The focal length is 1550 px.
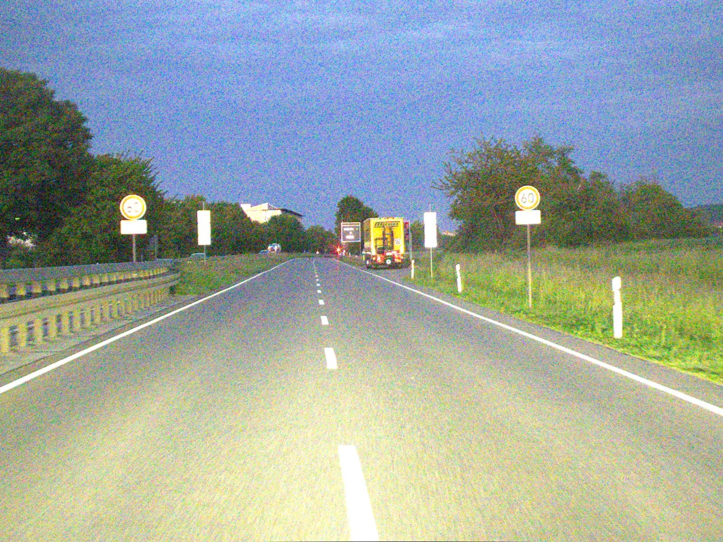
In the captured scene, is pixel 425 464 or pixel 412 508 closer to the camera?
pixel 412 508

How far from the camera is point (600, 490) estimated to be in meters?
9.81

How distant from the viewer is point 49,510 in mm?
9010

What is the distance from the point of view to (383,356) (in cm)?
2195

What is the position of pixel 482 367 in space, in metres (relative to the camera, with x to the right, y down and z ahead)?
(1.56, 1.23, 19.84)

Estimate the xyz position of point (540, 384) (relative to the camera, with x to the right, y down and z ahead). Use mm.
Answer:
(2005, 1270, 17366)

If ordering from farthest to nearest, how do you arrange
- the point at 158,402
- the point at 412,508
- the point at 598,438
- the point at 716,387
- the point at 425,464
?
the point at 716,387
the point at 158,402
the point at 598,438
the point at 425,464
the point at 412,508

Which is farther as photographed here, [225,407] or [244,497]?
[225,407]

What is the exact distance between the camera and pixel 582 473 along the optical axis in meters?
10.6

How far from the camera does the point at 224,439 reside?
40.6 ft

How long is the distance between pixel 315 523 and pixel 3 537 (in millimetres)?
1688

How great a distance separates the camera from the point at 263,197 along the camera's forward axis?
7711 cm

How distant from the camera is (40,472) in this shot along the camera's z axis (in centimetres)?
1053

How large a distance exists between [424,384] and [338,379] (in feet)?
3.74

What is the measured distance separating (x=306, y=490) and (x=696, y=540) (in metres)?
2.65

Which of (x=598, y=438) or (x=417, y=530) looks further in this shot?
(x=598, y=438)

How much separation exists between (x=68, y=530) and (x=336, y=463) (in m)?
2.86

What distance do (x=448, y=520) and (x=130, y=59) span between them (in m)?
30.1

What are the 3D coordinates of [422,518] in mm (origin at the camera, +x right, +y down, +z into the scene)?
(342, 1382, 8694)

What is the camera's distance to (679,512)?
8945 millimetres

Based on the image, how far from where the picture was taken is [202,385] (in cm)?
1706

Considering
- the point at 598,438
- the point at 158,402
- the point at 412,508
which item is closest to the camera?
the point at 412,508

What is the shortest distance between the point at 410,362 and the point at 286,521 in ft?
39.1
